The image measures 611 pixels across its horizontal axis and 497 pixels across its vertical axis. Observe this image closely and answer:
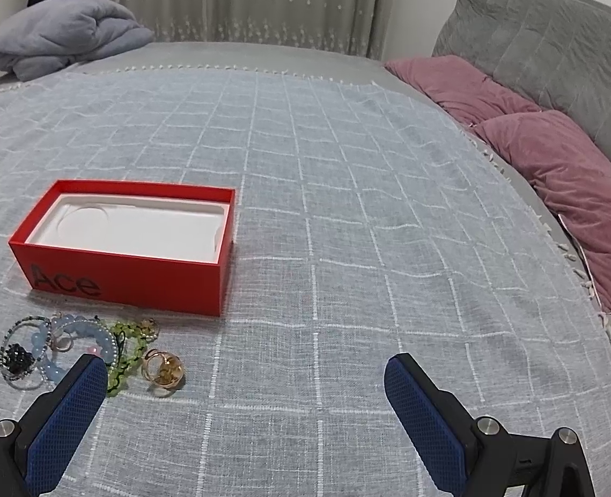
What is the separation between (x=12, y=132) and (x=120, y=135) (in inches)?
11.10

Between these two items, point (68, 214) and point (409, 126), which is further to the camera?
point (409, 126)

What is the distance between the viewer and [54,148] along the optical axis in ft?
1.290

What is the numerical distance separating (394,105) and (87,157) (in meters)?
0.699

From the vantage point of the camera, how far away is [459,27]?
1.180m

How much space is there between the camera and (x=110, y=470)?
0.140 meters

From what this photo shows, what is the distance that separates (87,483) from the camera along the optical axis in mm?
128

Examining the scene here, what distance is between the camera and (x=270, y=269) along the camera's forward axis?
0.292m

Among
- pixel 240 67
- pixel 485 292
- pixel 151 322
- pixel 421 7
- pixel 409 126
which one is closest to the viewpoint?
pixel 151 322

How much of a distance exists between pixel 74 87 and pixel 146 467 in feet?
2.934

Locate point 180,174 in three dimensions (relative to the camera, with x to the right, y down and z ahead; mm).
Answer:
(-150, -93, 377)

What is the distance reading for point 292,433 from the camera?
0.189m

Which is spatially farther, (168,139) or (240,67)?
(240,67)

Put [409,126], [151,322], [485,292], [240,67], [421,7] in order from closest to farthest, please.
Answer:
[151,322] < [485,292] < [409,126] < [240,67] < [421,7]

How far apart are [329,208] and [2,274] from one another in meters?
0.362

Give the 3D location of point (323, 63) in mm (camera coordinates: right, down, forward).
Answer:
(93, -704, 1121)

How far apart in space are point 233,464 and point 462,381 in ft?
0.634

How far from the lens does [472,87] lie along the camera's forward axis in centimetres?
98.0

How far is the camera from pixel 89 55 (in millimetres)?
881

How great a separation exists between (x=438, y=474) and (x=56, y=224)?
0.316 metres

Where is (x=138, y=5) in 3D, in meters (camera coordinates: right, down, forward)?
(-1.039, -1.696, 1.586)

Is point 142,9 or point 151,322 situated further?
point 142,9

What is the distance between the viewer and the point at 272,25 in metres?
1.810
